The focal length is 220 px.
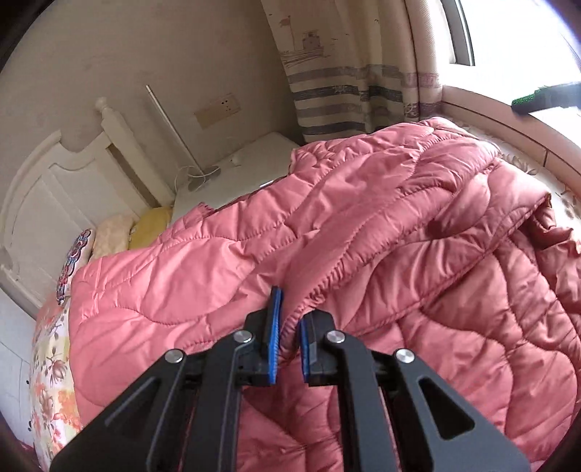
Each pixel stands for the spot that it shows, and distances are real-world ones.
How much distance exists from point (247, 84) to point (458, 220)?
3.119ft

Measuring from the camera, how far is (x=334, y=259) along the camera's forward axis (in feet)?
0.355

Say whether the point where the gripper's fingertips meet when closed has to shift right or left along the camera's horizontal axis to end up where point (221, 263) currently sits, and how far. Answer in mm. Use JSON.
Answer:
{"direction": "left", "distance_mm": 56}

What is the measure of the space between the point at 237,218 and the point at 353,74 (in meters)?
0.511

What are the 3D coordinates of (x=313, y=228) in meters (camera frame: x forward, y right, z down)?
(0.169, 0.019, -0.008)

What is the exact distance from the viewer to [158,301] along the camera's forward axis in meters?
0.169

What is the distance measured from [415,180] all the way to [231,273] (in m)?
0.150

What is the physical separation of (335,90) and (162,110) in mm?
639

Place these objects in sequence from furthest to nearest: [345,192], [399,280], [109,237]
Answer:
[109,237] → [345,192] → [399,280]

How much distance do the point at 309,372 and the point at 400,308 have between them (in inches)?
2.69

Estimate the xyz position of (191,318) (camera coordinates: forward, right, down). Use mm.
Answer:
(151, -73, 60)

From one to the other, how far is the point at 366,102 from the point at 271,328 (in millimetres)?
591

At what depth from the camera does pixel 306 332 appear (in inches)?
3.21

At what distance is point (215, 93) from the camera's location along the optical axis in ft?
2.450

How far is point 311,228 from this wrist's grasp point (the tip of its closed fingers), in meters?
0.061

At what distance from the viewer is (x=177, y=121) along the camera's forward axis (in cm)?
75.4

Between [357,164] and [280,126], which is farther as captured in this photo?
[280,126]

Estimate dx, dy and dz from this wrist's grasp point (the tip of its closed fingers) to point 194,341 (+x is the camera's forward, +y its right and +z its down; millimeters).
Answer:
(4, -65, 37)

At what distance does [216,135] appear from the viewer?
857 mm

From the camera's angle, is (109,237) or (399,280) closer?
(399,280)

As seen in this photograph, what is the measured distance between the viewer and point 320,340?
7.7 cm

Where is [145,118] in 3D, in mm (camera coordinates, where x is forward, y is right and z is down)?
(689, -591, -501)

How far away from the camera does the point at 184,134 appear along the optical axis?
0.800 metres

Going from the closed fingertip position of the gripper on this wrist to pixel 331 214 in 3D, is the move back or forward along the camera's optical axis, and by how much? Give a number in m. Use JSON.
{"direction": "forward", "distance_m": 0.045}

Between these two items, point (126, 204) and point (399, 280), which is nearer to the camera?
point (399, 280)

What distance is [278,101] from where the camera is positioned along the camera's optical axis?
85.0 cm

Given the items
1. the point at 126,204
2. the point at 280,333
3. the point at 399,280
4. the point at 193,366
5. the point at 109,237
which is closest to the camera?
the point at 193,366
